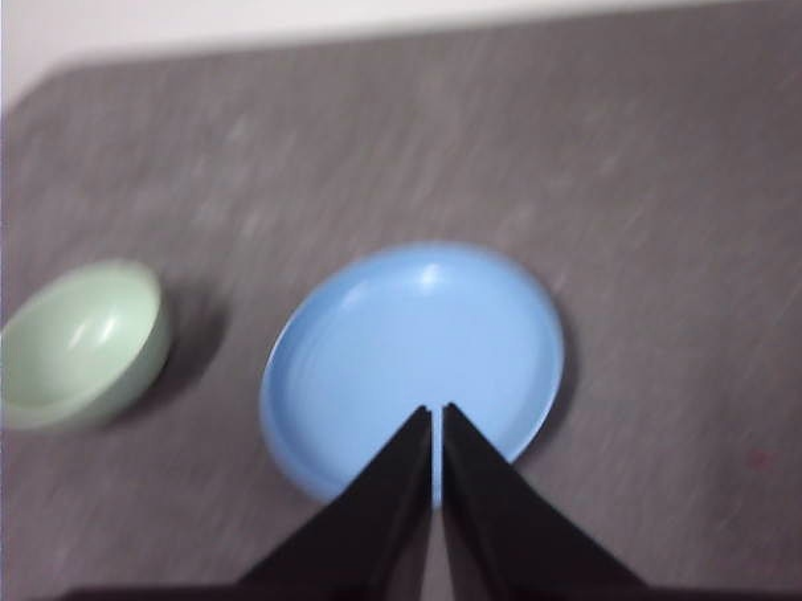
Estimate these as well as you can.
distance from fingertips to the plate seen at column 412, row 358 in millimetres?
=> Distance is 302 mm.
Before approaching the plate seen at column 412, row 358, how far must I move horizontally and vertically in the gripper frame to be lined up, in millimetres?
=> You'd move 16 mm left and 132 mm down.
